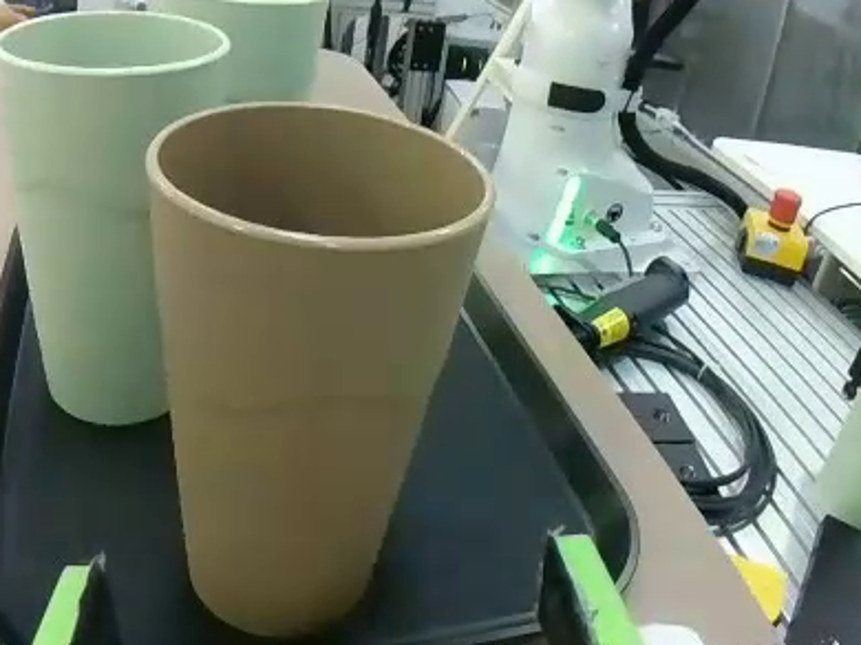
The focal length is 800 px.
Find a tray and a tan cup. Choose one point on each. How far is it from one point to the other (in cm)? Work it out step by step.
Tray: pixel (56, 489), depth ≈ 29.2 cm
Tan cup: pixel (292, 376), depth ≈ 18.0 cm
Difference across the image ≈ 11.6 cm
Depth difference = 29.2 - 18.0 = 11.2 cm
Straight-line distance = √(difference across the image² + depth difference²) = √(11.6² + 11.2²) = 16.1 cm
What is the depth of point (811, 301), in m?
0.83
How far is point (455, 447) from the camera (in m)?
0.34
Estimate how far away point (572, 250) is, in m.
0.79
